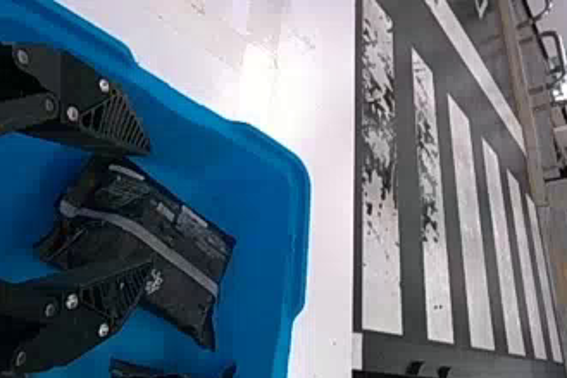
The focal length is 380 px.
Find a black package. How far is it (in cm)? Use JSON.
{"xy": [126, 220], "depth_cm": 22.7}
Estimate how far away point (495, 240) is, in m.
3.715
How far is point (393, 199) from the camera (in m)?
2.279
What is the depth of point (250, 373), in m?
0.258
